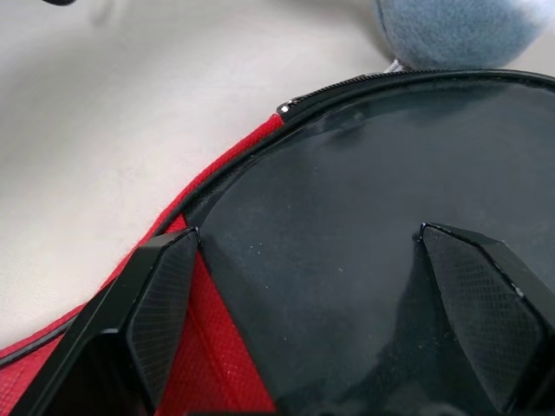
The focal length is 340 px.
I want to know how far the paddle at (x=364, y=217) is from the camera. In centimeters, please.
Estimated at 10.8 cm.
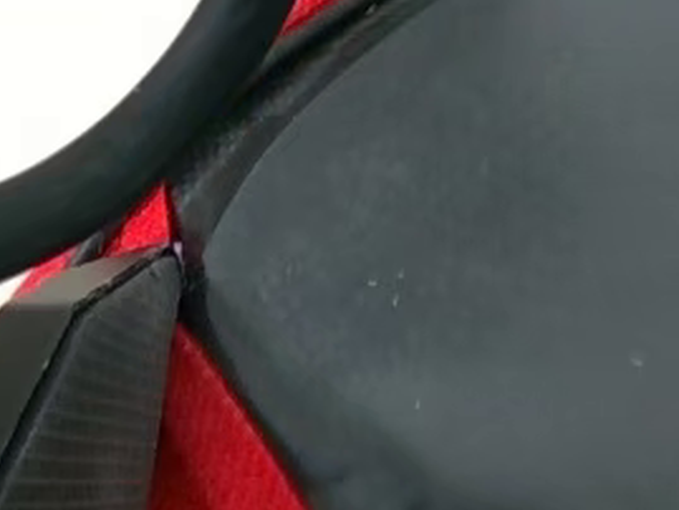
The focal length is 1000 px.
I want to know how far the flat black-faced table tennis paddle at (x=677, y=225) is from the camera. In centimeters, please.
Estimated at 10.4 cm.
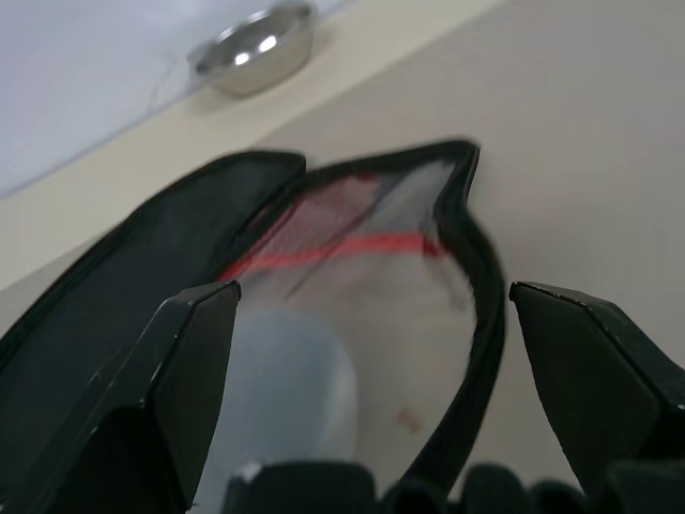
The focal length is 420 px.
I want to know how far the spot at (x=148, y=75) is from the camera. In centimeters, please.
Estimated at 56.2 cm.
